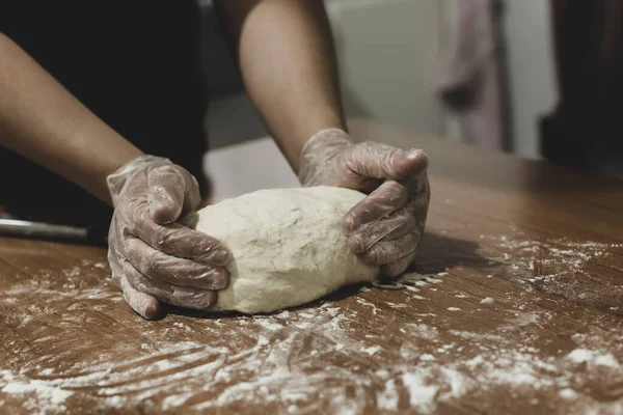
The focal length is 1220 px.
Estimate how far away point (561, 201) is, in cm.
150.1
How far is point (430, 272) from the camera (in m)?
1.306
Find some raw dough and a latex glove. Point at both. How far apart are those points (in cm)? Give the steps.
Raw dough: pixel (282, 247), depth ≈ 124.3 cm
Latex glove: pixel (161, 239), depth ≈ 121.1 cm
Gap in the image plane ≈ 12.0 cm
Depth gap = 124.3 − 121.1 = 3.2 cm
Total distance = √(gap in the image plane² + depth gap²) = √(12.0² + 3.2²) = 12.4 cm
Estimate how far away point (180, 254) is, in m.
1.213
